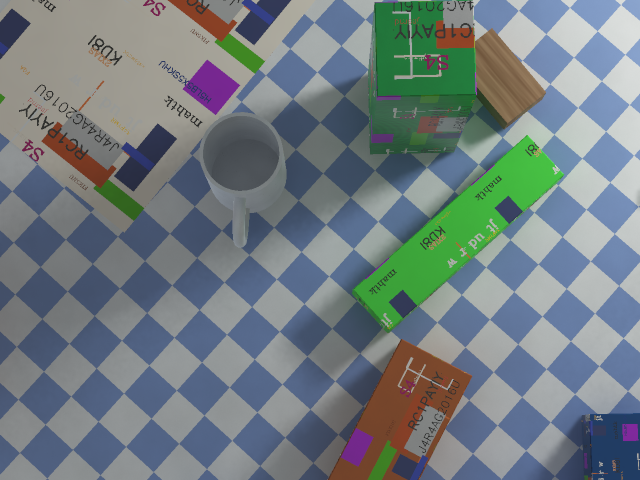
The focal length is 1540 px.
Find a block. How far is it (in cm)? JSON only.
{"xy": [503, 81], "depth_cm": 131.7}
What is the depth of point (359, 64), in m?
1.35
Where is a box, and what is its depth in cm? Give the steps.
Position in the image: (457, 234)
Edges: (369, 312), (546, 155)
Size in pixels = √((546 − 369)² + (312 − 155)²) = 237 px
Physical size ≈ 20.0 cm
Depth = focal length × physical size / size in pixels = 1540 × 20.0 / 237 = 130.0 cm
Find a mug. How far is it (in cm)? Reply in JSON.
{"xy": [243, 166], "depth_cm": 133.2}
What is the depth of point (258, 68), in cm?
134.8
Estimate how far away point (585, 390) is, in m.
1.31
